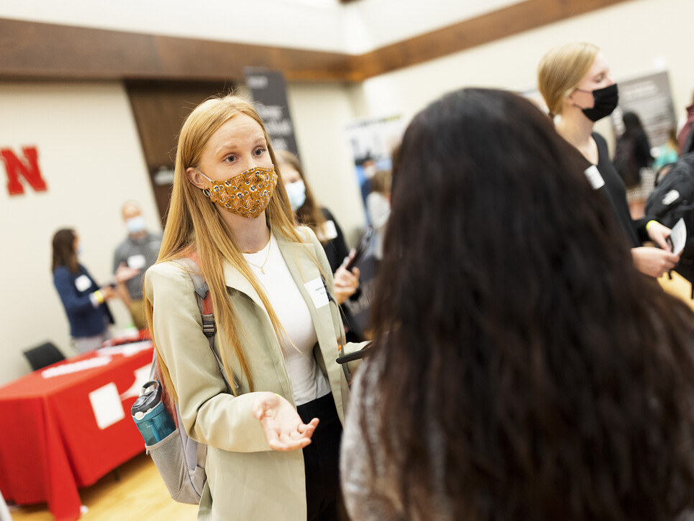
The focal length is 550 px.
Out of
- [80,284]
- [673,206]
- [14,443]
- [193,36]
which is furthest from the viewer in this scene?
[193,36]

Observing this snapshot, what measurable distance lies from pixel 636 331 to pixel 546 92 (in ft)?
5.87

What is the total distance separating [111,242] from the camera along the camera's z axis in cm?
582

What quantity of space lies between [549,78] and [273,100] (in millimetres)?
5370

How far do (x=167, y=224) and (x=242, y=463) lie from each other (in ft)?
2.13

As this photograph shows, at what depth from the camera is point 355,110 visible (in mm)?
10022

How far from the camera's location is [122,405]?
385cm

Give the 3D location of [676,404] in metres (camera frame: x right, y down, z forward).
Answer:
(0.40, 0.18, 0.67)

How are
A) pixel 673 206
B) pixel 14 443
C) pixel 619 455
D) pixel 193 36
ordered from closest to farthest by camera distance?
pixel 619 455 < pixel 673 206 < pixel 14 443 < pixel 193 36

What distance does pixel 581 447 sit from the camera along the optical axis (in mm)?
657

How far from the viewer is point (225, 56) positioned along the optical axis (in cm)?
706

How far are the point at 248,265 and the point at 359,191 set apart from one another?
8524 mm

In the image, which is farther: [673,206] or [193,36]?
[193,36]

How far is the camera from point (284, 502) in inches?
53.0

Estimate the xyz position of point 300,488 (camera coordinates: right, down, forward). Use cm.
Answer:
(-11, 56, 136)

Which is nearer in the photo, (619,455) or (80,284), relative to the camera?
(619,455)

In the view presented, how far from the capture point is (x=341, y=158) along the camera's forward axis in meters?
9.75

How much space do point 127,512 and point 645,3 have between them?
8.24 m

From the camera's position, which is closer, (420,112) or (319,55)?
(420,112)

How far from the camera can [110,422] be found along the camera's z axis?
3728 millimetres

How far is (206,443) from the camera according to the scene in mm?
1358

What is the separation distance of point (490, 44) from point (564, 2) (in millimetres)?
1166

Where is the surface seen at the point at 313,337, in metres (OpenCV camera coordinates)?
(-0.09, 0.21, 1.50)
